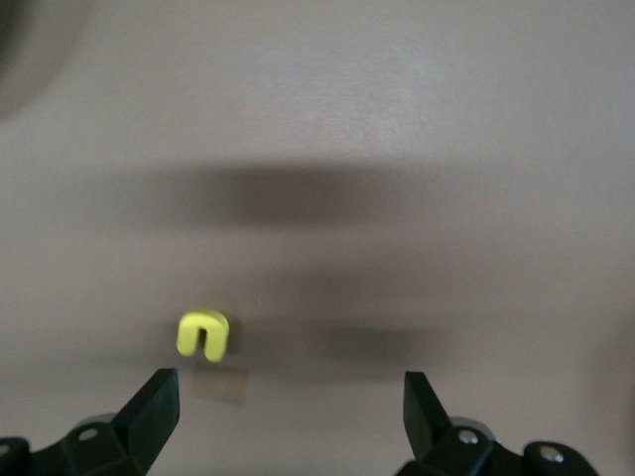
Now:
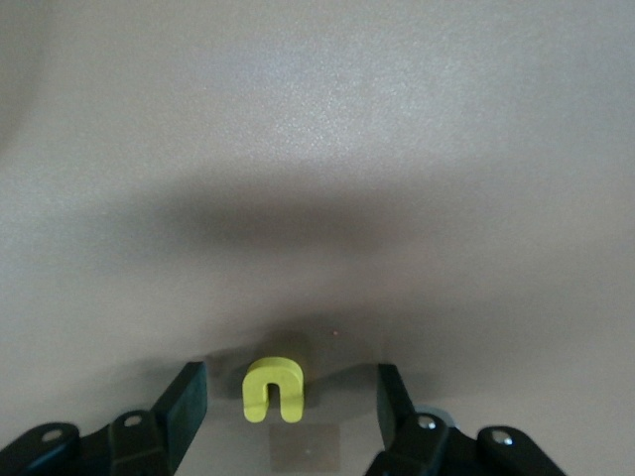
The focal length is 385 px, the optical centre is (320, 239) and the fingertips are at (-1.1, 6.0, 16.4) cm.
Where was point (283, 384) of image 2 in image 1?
[211, 331]
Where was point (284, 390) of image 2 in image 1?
[211, 336]
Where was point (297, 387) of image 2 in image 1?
[222, 336]
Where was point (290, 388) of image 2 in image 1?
[216, 335]
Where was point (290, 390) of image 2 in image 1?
[216, 337]
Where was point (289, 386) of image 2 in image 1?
[215, 333]
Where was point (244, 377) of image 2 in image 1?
[181, 319]
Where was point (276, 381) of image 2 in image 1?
[206, 328]
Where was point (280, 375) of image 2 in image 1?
[210, 324]
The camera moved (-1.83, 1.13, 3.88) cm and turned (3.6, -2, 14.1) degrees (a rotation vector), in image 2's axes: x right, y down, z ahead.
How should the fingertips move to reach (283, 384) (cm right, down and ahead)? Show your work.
Match in image 1: (211, 331)
Lens distortion: small
With the camera's turn undone = (211, 331) rotated by (-3.6, 2, -14.1) degrees = (252, 378)
Disparity in x = 252 - 283 = -31 px
Pixels from centre = 252 - 320 = -68 px
Depth = (focal length * move right - pixels from centre * move ahead) / disparity = (385 * (-1.83) - (-68) * 3.88) / (-31) = (-704.55 - (-263.84)) / (-31) = -440.71 / (-31) = 14.2 cm
Right of the camera = (x - centre x) * depth / focal length = (283 - 320) * 14.2 / 385 = -1.4 cm
Down from the camera = (y - centre y) * depth / focal length = (384 - 239) * 14.2 / 385 = 5.3 cm
From the fingertips = (right, down, depth) - fingertips = (-1.4, 5.3, 14.2) - (-1.1, 6.0, 16.4) = (-0.3, -0.7, -2.2) cm
Is that point where the fingertips would close? yes
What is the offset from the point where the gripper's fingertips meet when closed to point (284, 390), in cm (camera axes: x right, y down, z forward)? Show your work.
Match in image 1: (211, 336)
Lens distortion: small
With the camera's turn undone = (211, 336) rotated by (-3.6, 2, -14.1) degrees = (253, 384)
Disparity in x = 253 - 284 = -31 px
Pixels from centre = 253 - 320 = -67 px
Depth = (focal length * move right - pixels from centre * move ahead) / disparity = (385 * (-1.83) - (-67) * 3.88) / (-31) = (-704.55 - (-259.96)) / (-31) = -444.59 / (-31) = 14.3 cm
Right of the camera = (x - centre x) * depth / focal length = (284 - 320) * 14.3 / 385 = -1.3 cm
Down from the camera = (y - centre y) * depth / focal length = (390 - 239) * 14.3 / 385 = 5.6 cm
From the fingertips = (right, down, depth) - fingertips = (-1.3, 5.6, 14.3) - (-1.1, 6.0, 16.4) = (-0.2, -0.4, -2.1) cm
Is that point where the fingertips would close? yes
